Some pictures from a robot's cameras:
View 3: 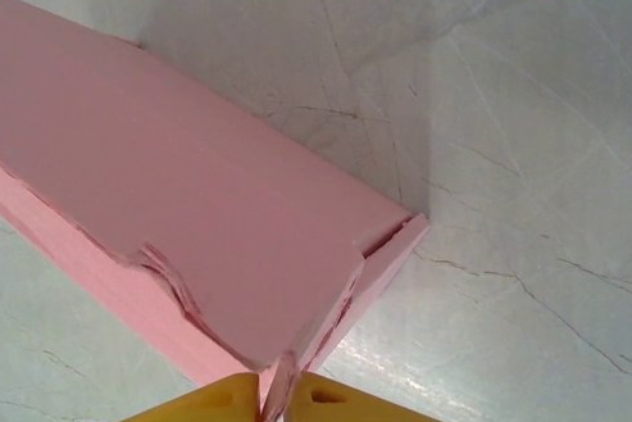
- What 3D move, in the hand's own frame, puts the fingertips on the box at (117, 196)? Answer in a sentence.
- Move the gripper 2.9 cm left, 3.3 cm up and 1.8 cm forward.
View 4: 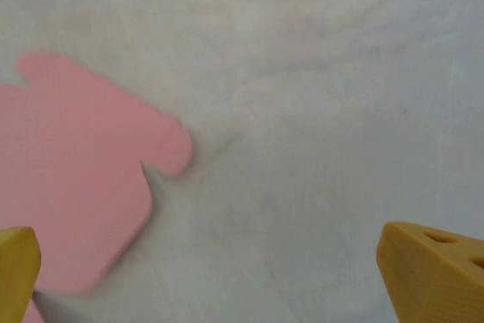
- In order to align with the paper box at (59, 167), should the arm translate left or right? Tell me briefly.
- Left!
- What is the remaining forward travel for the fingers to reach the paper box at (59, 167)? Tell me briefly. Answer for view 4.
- Approx. 14.2 cm.
